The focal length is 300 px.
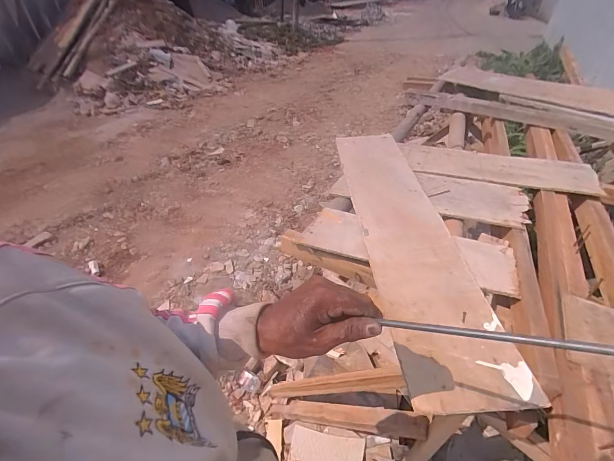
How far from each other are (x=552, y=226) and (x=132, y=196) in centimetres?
277.0

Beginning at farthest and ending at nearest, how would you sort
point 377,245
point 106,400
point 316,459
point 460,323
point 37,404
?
point 316,459, point 377,245, point 460,323, point 106,400, point 37,404

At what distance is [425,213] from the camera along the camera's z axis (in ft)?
2.580

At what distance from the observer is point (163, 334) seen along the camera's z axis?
26.2 cm

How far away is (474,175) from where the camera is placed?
3.048 feet

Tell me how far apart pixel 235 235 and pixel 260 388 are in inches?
44.05

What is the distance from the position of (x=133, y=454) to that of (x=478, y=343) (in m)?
0.523

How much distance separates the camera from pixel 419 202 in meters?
0.823

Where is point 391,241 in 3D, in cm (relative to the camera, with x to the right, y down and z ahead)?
(19.7, 2.7, 70.5)

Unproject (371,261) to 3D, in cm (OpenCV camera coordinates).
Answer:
(14.1, 6.7, 66.0)

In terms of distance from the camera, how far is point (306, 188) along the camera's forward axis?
260.4 cm

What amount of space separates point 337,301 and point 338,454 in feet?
4.013

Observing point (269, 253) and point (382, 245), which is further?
point (269, 253)

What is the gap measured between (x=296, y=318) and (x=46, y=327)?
0.630 feet

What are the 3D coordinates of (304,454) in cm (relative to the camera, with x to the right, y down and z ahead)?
(-1.0, 91.7, 123.0)

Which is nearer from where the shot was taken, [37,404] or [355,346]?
[37,404]

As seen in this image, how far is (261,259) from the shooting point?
79.67 inches

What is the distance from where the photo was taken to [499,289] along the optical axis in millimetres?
608

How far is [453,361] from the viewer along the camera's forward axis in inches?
19.33

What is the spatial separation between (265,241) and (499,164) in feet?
5.024

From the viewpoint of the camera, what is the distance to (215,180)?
2.719m

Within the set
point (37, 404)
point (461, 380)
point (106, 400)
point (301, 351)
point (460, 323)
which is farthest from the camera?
point (460, 323)

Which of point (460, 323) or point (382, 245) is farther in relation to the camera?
point (382, 245)
